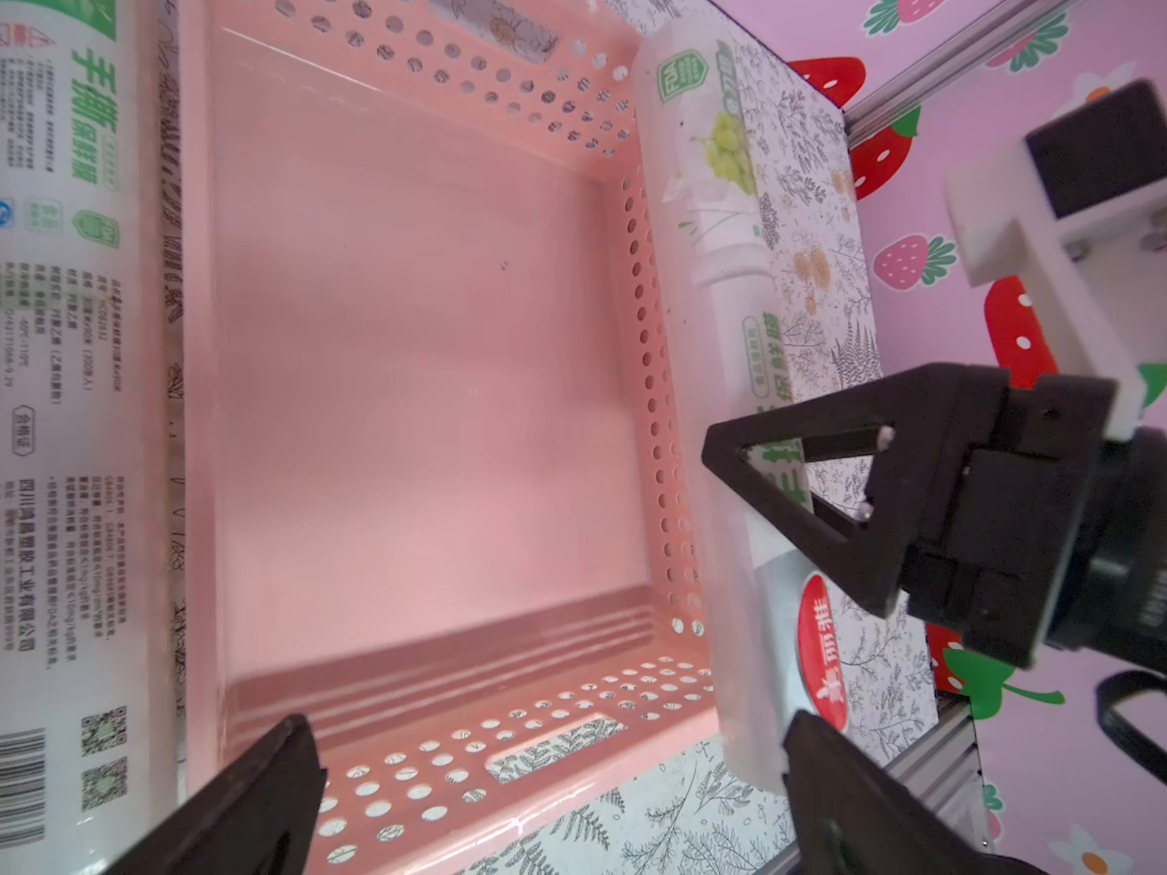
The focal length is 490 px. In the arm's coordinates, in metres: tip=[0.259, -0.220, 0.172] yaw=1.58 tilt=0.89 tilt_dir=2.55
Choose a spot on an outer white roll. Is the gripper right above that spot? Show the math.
Outer white roll: pixel (63, 585)
Spot straight below the gripper: (361, 638)
Gap right in the image ≈ -0.095 m
Gap up in the image ≈ 0.025 m
Image right, in the arm's axes = (cos(yaw), sin(yaw)) = (cos(1.58), sin(1.58)) = (-0.009, 1.000)
Image up, in the arm's axes = (-sin(yaw), cos(yaw)) = (-1.000, -0.009)
Move = gap right × image right + gap up × image up = -0.095 × (-0.009, 1.000) + 0.025 × (-1.000, -0.009) = (-0.024, -0.095) m
Target = tip + move = (0.259, -0.220) + (-0.024, -0.095) = (0.235, -0.315) m
Length of the move = √((-0.024)² + (-0.095)²) = 0.098 m
Lined up (within 0.02 m)? 0.098 ≥ 0.02, so no
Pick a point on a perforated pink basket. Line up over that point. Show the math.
Perforated pink basket: pixel (443, 572)
Spot straight below the gripper: (361, 638)
Gap right in the image ≈ 0.037 m
Gap up in the image ≈ 0.027 m
Image right, in the arm's axes = (cos(yaw), sin(yaw)) = (cos(1.58), sin(1.58)) = (-0.009, 1.000)
Image up, in the arm's axes = (-sin(yaw), cos(yaw)) = (-1.000, -0.009)
Move = gap right × image right + gap up × image up = 0.037 × (-0.009, 1.000) + 0.027 × (-1.000, -0.009) = (-0.027, 0.037) m
Target = tip + move = (0.259, -0.220) + (-0.027, 0.037) = (0.232, -0.183) m
Length of the move = √((-0.027)² + 0.037²) = 0.046 m
Lined up to begin with (within 0.02 m)? 0.046 ≥ 0.02, so no
